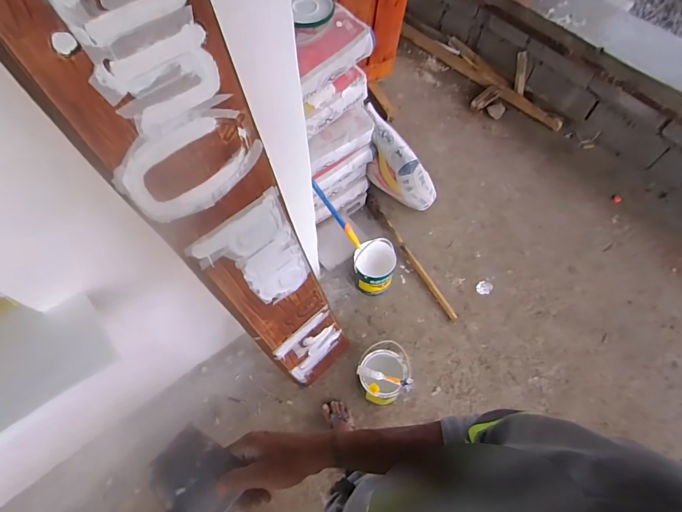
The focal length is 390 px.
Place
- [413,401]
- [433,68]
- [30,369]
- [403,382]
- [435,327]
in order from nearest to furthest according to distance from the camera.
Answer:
1. [30,369]
2. [403,382]
3. [413,401]
4. [435,327]
5. [433,68]

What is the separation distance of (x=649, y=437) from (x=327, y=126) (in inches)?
60.25

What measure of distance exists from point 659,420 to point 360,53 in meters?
1.591

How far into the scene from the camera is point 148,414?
1.385 meters

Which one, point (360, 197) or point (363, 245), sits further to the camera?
point (360, 197)

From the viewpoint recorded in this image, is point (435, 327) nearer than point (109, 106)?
No

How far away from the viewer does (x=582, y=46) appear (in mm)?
1709

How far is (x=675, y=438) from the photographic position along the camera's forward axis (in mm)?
1325

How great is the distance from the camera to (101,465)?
1.333m

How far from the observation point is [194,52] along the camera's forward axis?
0.501 metres

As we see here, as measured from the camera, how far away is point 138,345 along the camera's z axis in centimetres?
137.8

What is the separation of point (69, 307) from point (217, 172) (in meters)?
0.524

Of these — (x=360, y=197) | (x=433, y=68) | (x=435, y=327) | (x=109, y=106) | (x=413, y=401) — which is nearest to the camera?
(x=109, y=106)

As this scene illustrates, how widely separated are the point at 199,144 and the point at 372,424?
3.964 feet

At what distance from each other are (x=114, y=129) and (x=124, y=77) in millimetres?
66

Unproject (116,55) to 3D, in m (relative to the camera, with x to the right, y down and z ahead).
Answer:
(-0.261, -0.233, 0.449)

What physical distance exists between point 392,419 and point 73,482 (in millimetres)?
1118

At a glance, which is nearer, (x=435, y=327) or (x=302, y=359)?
(x=302, y=359)

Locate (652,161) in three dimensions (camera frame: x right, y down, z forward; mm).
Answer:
(1513, -459, 1866)

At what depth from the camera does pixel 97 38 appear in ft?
1.401

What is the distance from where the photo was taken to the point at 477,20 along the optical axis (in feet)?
7.219

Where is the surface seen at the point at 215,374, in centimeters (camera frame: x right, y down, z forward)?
(-45.9, 43.3, 140.9)

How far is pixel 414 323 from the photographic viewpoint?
5.256 ft
